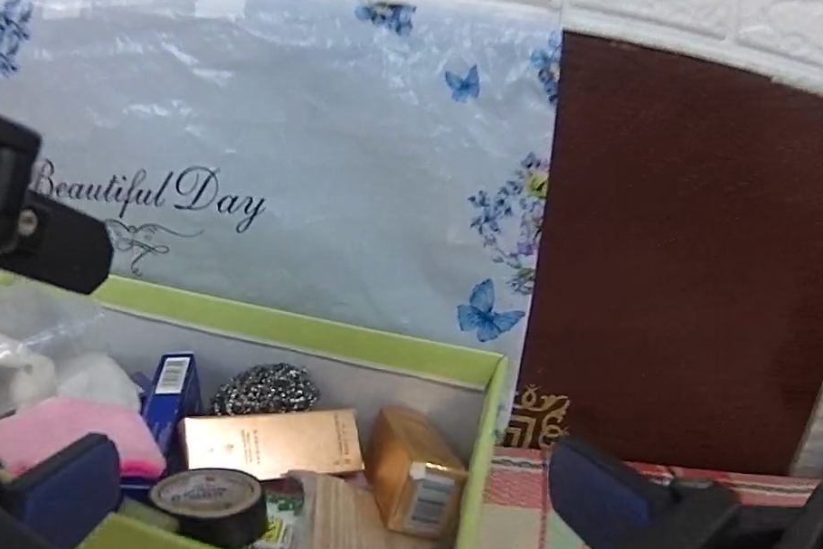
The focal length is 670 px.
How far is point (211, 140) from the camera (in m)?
0.37
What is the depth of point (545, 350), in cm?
37.2
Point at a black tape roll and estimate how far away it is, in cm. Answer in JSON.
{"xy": [211, 505], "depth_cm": 23.0}
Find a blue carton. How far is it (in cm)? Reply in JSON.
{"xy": [170, 401], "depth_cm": 30.6}
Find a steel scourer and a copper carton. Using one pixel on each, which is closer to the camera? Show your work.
Steel scourer: at (265, 387), depth ≈ 32.0 cm
Copper carton: at (272, 439), depth ≈ 28.7 cm
Compare the depths: 28.7 < 32.0
Closer to the camera: copper carton
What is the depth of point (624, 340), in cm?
35.9
